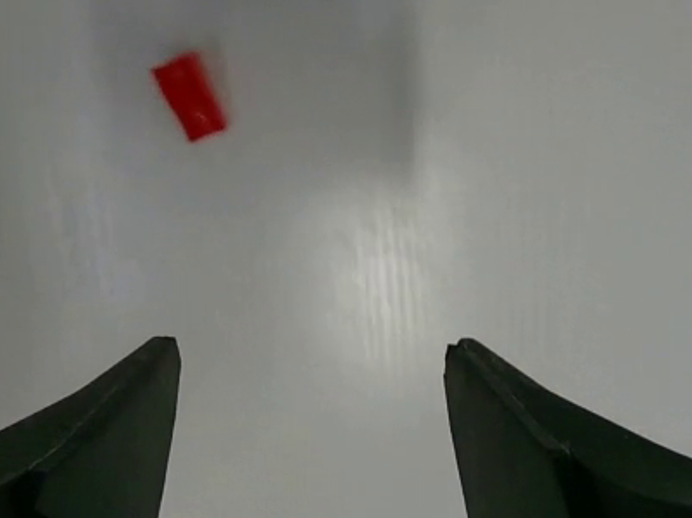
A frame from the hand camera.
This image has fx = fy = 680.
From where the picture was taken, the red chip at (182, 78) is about 26 centimetres away.
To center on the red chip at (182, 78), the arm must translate left.
